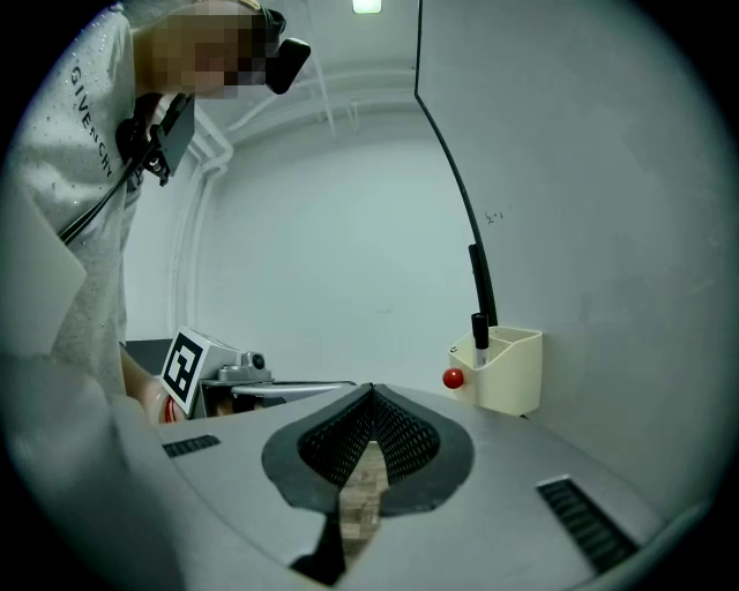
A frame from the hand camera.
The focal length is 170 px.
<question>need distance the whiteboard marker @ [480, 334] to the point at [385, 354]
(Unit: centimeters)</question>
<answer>128.2</answer>
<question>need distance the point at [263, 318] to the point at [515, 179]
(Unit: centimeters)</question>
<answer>177.5</answer>
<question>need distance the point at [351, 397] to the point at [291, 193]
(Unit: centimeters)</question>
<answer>202.4</answer>
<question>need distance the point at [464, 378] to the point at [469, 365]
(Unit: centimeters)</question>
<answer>2.6</answer>
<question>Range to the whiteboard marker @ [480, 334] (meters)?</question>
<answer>0.175</answer>
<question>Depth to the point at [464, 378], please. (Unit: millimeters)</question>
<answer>215</answer>
